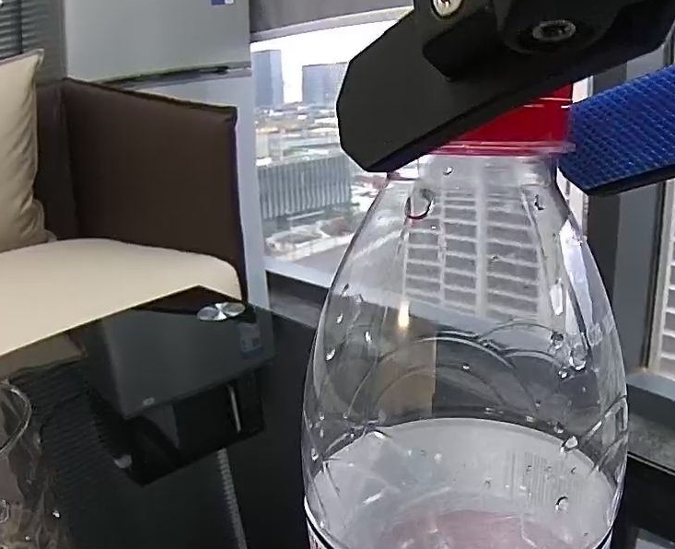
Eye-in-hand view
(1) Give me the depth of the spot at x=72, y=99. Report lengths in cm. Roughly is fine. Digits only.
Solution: 134
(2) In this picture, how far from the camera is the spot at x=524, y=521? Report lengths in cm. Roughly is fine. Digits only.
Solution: 9
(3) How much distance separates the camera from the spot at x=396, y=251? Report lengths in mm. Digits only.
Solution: 98
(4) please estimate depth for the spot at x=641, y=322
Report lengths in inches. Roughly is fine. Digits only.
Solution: 49
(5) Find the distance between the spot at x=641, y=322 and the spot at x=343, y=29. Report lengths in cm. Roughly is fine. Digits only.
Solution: 93
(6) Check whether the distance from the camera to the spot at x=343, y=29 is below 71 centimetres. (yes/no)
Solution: no
